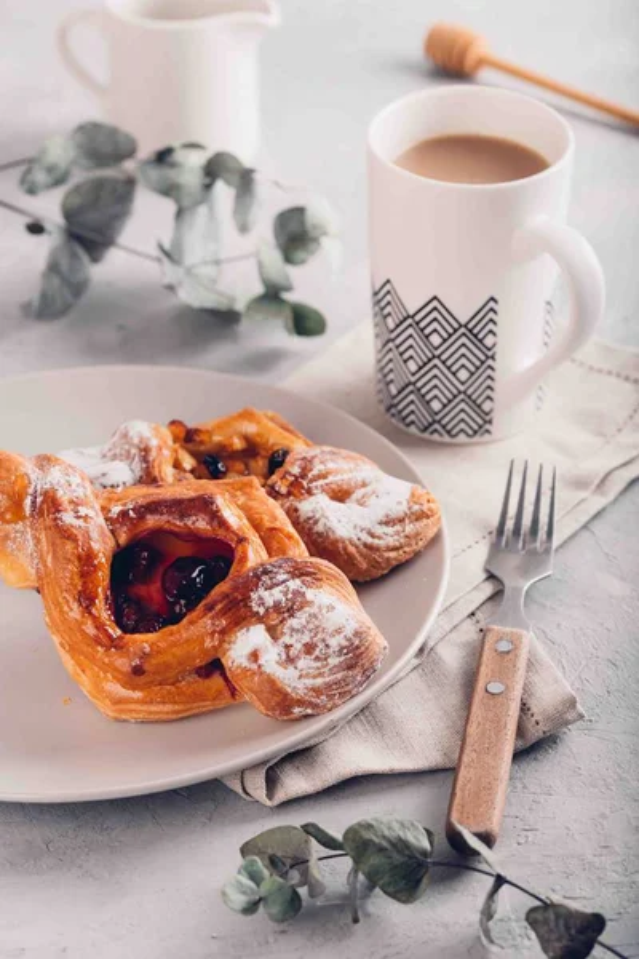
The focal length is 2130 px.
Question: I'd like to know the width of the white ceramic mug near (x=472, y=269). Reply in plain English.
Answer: Around 9.2 cm across.

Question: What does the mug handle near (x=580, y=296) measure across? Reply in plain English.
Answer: Around 3.8 cm, I'd say.

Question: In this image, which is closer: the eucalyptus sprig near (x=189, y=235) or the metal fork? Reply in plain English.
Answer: The metal fork is nearer.

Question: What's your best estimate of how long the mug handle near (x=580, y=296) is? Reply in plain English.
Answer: Roughly 7.0 cm.

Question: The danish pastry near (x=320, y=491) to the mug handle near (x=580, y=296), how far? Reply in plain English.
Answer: I'd say 13.9 cm.

